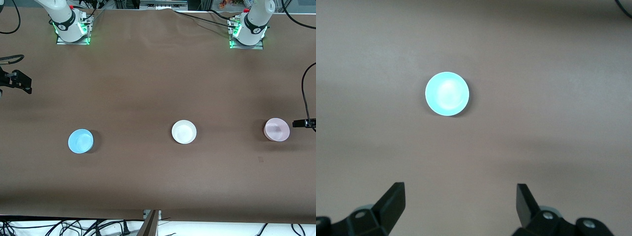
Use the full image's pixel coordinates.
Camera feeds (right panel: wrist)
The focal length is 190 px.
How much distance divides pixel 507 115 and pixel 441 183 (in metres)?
0.297

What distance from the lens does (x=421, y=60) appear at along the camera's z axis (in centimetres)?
55.6

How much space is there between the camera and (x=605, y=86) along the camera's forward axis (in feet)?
1.854

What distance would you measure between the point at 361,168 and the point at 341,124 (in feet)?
0.489

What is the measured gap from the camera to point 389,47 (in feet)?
1.808

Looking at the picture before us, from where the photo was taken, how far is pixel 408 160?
0.594 metres

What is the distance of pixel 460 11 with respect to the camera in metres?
0.539

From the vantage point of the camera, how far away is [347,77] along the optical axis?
1.842 ft

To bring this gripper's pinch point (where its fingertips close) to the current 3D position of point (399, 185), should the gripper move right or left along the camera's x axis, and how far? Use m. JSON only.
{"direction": "left", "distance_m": 0.045}

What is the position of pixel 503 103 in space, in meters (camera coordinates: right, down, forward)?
(0.082, -0.044, 0.572)

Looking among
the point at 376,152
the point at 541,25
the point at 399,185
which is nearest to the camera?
the point at 399,185

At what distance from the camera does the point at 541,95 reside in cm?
56.9

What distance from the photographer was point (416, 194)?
23.94 inches

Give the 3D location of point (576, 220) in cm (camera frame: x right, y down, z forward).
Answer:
(5.4, 5.4, 10.0)

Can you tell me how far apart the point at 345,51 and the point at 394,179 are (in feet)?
1.354

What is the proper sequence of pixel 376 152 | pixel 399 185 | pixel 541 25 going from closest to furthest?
pixel 399 185 < pixel 541 25 < pixel 376 152

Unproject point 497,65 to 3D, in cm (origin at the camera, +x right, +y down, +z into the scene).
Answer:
(6.5, -15.6, 55.8)

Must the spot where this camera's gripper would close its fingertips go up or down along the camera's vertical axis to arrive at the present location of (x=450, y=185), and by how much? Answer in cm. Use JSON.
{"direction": "down", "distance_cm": 15.5}

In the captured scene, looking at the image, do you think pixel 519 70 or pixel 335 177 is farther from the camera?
pixel 335 177

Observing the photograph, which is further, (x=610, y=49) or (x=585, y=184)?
(x=585, y=184)

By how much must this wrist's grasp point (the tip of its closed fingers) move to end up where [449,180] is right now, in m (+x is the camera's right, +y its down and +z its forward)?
(-0.070, 0.136, 0.438)

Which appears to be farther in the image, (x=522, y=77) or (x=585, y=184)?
(x=585, y=184)

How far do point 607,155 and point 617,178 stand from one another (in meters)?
0.084

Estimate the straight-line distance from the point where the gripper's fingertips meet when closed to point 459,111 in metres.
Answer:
0.394

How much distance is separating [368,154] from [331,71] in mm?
270

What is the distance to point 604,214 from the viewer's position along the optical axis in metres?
0.615

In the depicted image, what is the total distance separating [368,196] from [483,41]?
1.975ft
